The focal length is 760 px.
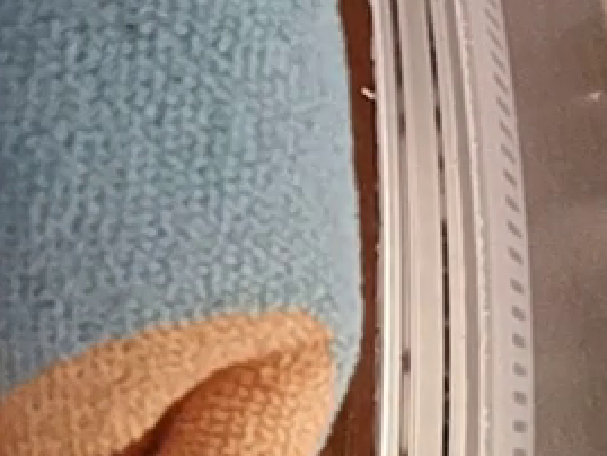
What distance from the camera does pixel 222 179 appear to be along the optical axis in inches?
2.80

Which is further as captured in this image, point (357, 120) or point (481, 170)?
point (481, 170)

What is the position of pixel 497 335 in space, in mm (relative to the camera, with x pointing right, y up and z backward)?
(72, -40, -273)

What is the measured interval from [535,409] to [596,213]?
0.203 meters

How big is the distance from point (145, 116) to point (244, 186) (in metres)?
0.012

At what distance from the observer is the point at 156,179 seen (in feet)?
0.227

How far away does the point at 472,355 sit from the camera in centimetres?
25.2

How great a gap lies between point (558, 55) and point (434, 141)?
24.5 cm

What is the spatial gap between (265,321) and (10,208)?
0.089 ft

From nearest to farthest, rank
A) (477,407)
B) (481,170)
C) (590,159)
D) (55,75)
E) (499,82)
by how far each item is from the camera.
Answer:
(55,75)
(477,407)
(481,170)
(499,82)
(590,159)

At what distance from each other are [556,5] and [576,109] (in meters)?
0.077

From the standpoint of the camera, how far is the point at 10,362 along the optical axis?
7.0 cm

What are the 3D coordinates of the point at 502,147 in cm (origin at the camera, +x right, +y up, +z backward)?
(8.4, 3.2, -31.1)

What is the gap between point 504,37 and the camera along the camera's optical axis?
351 millimetres

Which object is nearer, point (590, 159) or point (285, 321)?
point (285, 321)

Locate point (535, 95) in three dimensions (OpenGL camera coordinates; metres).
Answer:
(0.122, 0.065, -0.380)

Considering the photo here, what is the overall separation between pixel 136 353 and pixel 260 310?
1.3 cm

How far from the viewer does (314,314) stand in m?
0.076

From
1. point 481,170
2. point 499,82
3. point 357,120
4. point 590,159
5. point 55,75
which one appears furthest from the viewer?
point 590,159

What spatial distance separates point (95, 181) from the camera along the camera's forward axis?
0.068m

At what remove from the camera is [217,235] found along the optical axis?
2.81 inches

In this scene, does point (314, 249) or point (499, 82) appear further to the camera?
point (499, 82)

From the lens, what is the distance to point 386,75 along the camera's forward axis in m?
0.233
